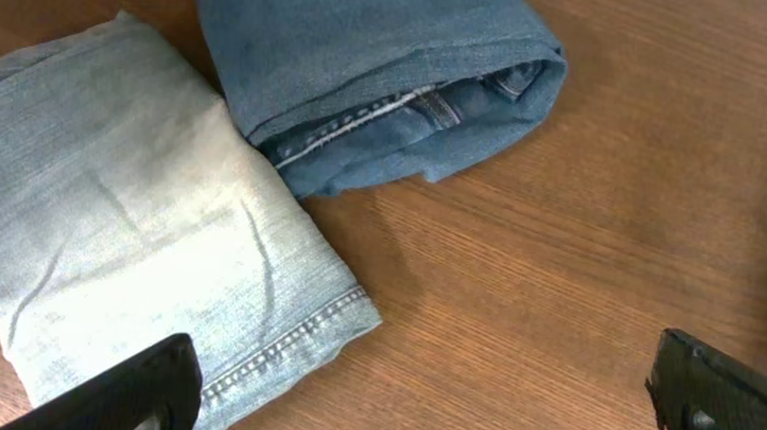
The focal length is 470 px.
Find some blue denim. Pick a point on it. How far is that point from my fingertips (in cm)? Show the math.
Where the fingertips would meet: at (425, 357), depth ≈ 9.5 cm
Blue denim: at (389, 61), depth ≈ 25.3 cm
Ahead = object depth − fingertip depth = 25.3 − 9.5 = 15.8 cm
Right of the fingertips ≈ -2.1 cm
Down from the fingertips ≈ -10.4 cm
Distance = √(ahead² + right² + down²) = √(15.8² + (-2.1)² + (-10.4)²) = 19.0 cm
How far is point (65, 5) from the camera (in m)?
0.35
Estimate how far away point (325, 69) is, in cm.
25.7
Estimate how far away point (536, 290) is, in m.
0.28
